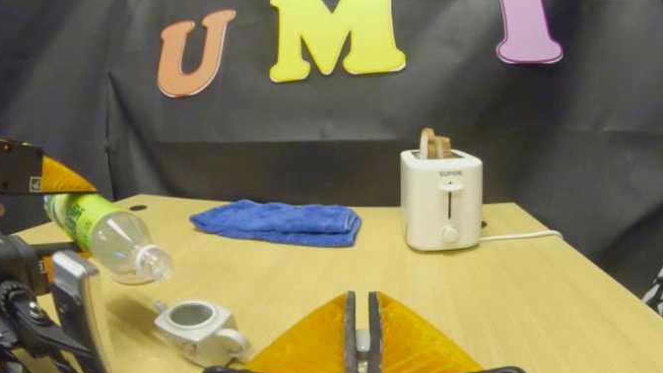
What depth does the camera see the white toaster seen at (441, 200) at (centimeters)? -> 45.5 cm
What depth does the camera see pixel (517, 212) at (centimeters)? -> 60.6 cm
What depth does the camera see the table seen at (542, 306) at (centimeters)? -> 27.3 cm
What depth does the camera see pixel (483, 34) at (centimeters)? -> 54.2 cm
